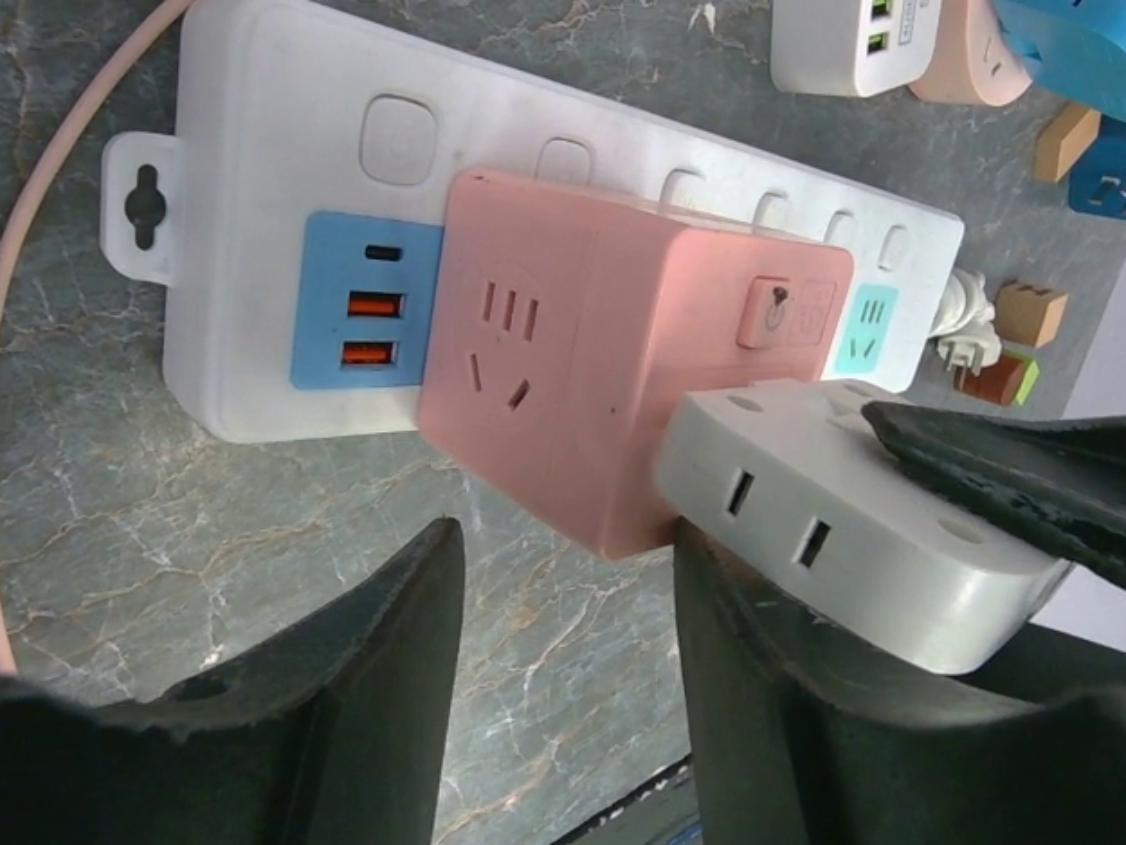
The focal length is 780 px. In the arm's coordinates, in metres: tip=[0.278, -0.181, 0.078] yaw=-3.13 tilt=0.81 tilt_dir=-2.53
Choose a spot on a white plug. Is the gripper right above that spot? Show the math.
White plug: at (851, 49)
Going straight down, the gripper lands at: (564, 532)
Error right in the image: about 0.150 m
Error up in the image: about 0.082 m
Image right, in the arm's axes = (cos(yaw), sin(yaw)) = (cos(-3.13), sin(-3.13)) = (-1.000, -0.012)
Image up, in the arm's axes = (-sin(yaw), cos(yaw)) = (0.012, -1.000)
Move = error right * image right + error up * image up = 0.150 * (-1.000, -0.012) + 0.082 * (0.012, -1.000) = (-0.149, -0.084) m
Goal = tip + move = (0.278, -0.181) + (-0.149, -0.084) = (0.129, -0.265) m
Length of the move = sqrt((-0.149)^2 + (-0.084)^2) = 0.171 m
Lined up (within 0.02 m)? 0.171 >= 0.02, so no
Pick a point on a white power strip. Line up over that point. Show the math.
White power strip: at (777, 467)
Going straight down, the gripper lands at: (564, 532)
Error right in the image: about 0.005 m
Error up in the image: about 0.029 m
Image right, in the arm's axes = (cos(yaw), sin(yaw)) = (cos(-3.13), sin(-3.13)) = (-1.000, -0.012)
Image up, in the arm's axes = (-sin(yaw), cos(yaw)) = (0.012, -1.000)
Move = error right * image right + error up * image up = 0.005 * (-1.000, -0.012) + 0.029 * (0.012, -1.000) = (-0.005, -0.029) m
Goal = tip + move = (0.278, -0.181) + (-0.005, -0.029) = (0.273, -0.210) m
Length of the move = sqrt((-0.005)^2 + (-0.029)^2) = 0.029 m
Already lined up (within 0.02 m)? 0.029 >= 0.02, so no
